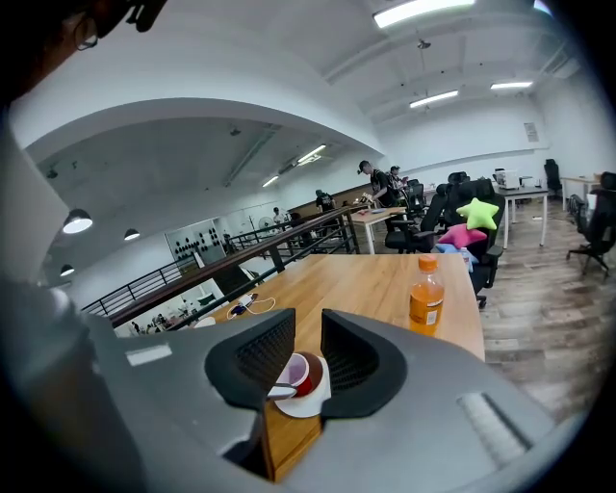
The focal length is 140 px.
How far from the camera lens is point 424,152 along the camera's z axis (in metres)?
3.51

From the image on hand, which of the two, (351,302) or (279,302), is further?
(279,302)

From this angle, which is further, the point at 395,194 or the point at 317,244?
the point at 395,194

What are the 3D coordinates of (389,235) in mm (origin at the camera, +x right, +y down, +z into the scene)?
(1180, -85, 1928)

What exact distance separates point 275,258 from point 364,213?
2.16 metres

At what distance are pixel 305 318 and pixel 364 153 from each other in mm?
6094

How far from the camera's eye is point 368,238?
2.02m

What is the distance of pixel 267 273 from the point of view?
1.07 metres

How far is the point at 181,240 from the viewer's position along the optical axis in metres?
6.05

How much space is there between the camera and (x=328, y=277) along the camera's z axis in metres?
0.74

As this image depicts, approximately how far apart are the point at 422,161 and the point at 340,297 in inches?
220.16

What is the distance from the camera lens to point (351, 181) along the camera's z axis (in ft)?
18.48

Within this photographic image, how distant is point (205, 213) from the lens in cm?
549.7

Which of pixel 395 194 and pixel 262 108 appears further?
pixel 395 194

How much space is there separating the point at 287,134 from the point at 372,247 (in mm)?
4060

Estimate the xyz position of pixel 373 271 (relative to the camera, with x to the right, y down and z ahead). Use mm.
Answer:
(325, 145, 665)

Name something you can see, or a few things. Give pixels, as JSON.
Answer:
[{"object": "cup", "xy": [297, 375]}]

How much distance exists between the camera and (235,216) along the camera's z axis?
6144 millimetres
